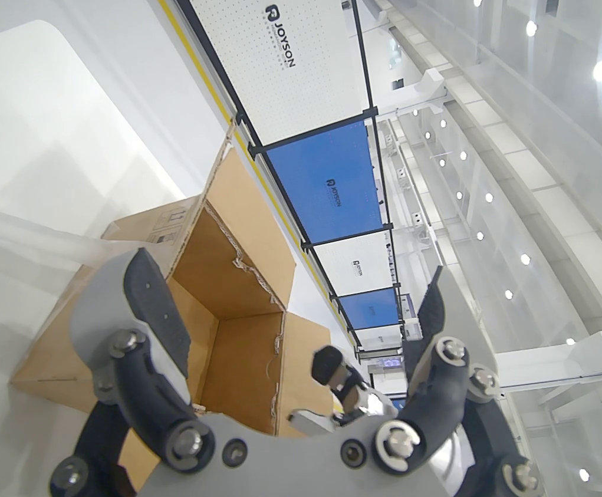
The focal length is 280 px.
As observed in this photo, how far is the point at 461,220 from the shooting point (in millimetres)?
6681

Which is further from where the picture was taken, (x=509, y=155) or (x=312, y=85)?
(x=509, y=155)

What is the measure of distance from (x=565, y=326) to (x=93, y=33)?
6639 millimetres

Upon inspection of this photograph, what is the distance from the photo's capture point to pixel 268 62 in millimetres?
2085

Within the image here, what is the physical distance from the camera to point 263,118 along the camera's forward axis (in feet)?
7.958

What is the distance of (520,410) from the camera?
534.1 cm

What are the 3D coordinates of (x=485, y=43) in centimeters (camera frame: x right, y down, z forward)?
(363.9, -405.3, 540.4)

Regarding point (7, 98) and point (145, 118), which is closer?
point (7, 98)

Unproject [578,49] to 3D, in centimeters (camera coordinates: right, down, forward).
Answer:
(388.5, -280.5, 361.6)

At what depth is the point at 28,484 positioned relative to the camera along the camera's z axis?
0.241m

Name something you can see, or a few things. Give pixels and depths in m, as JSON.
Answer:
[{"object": "box", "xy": [240, 250], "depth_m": 0.436}]

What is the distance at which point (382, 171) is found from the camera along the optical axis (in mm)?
2887

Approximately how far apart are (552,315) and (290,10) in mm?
5956

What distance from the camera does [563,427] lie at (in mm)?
4770

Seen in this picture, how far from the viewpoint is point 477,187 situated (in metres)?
6.137

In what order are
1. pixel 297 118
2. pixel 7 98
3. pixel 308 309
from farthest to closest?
pixel 308 309
pixel 297 118
pixel 7 98

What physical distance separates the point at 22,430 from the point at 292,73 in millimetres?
2446

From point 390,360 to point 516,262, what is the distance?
3237mm
